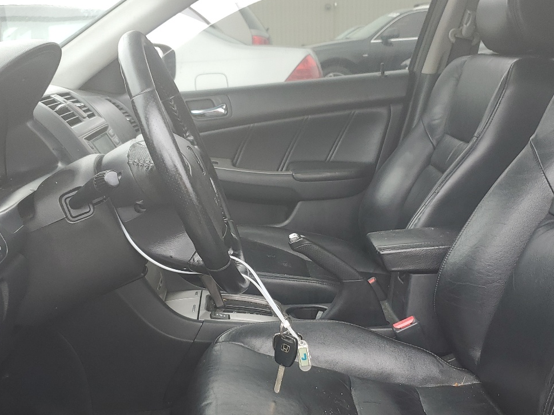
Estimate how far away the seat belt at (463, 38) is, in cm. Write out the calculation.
Endpoints: (466, 8), (465, 55)
Actual size: about 12.9 cm
Apparent size = sqrt((466 - 465)^2 + (55 - 8)^2) = 47 px
Focal length: about 690 px
Distance from the camera = focal length * actual size / apparent size = 690 * 12.9 / 47 = 189.4 cm
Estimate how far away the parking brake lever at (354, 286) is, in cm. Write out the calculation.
Endpoints: (289, 235), (385, 323)
Actual size: about 26.6 cm
Apparent size = sqrt((385 - 289)^2 + (323 - 235)^2) = 130 px
Distance from the camera = focal length * actual size / apparent size = 690 * 26.6 / 130 = 141.2 cm
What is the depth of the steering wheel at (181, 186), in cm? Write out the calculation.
Endpoints: (127, 33), (237, 293)
Actual size: about 39.9 cm
Apparent size = sqrt((237 - 127)^2 + (293 - 33)^2) = 282 px
Distance from the camera = focal length * actual size / apparent size = 690 * 39.9 / 282 = 97.6 cm
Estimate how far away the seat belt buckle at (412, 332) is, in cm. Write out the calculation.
Endpoints: (411, 316), (427, 350)
Actual size: about 7.4 cm
Apparent size = sqrt((427 - 411)^2 + (350 - 316)^2) = 38 px
Distance from the camera = focal length * actual size / apparent size = 690 * 7.4 / 38 = 134.4 cm
